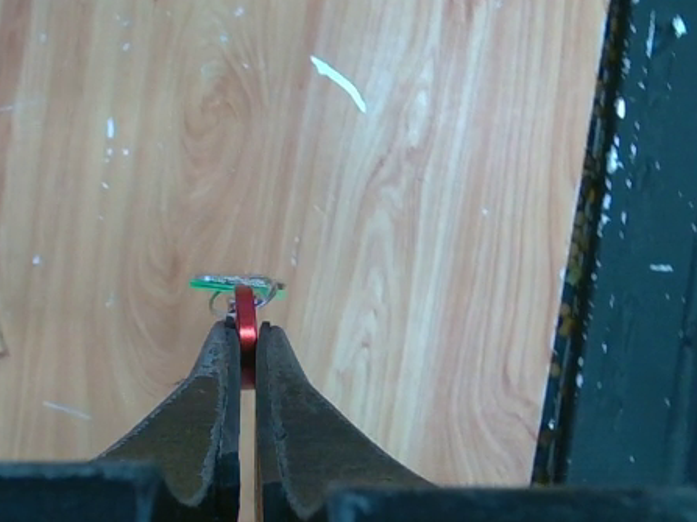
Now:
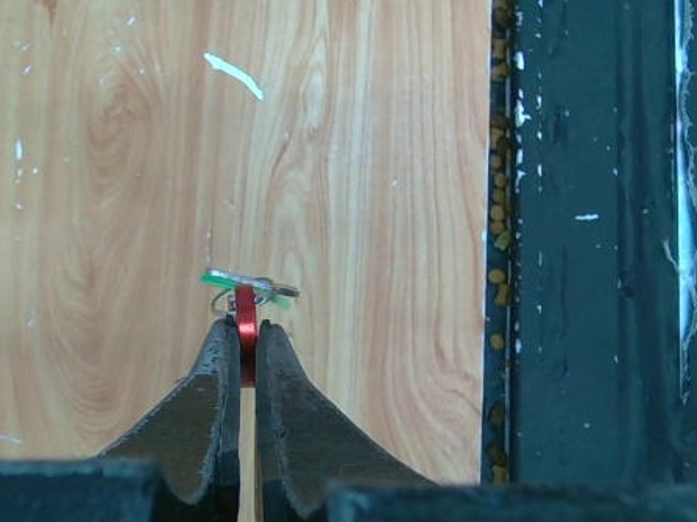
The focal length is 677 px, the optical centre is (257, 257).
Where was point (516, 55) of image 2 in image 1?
[617, 101]
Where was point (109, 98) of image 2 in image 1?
[209, 89]
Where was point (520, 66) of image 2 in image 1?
[619, 113]
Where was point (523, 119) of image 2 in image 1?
[615, 166]
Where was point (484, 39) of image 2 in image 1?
[589, 82]
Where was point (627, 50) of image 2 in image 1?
out of view
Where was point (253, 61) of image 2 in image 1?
[359, 71]
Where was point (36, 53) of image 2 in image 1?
[137, 31]
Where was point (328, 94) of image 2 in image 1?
[430, 115]
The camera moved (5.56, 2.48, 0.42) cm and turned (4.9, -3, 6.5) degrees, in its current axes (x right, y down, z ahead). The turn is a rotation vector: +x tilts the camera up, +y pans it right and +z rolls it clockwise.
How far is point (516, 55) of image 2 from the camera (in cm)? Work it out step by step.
Match in image 1: (617, 101)
Lens distortion: small
Without the rotation = (617, 101) rotated by (-4.9, 3, -6.5) degrees = (639, 115)
Shift in x = 639 - 516 = 123 px
Pixels from centre = 639 - 257 = 382 px
Depth = (focal length · move right - pixels from centre · move ahead) / shift = (677 · 5.56 - 382 · 0.42) / 123 = (3764.12 - 160.44) / 123 = 3603.68 / 123 = 29.3 cm
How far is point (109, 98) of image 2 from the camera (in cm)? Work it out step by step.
Match in image 1: (209, 89)
Lens distortion: small
Without the rotation = (209, 89) rotated by (-4.9, 3, -6.5) degrees = (230, 154)
Shift in x = 230 - 109 = 121 px
Pixels from centre = 230 - 257 = -27 px
Depth = (focal length · move right - pixels from centre · move ahead) / shift = (677 · 5.56 - (-27) · 0.42) / 121 = (3764.12 - (-11.34)) / 121 = 3775.46 / 121 = 31.2 cm
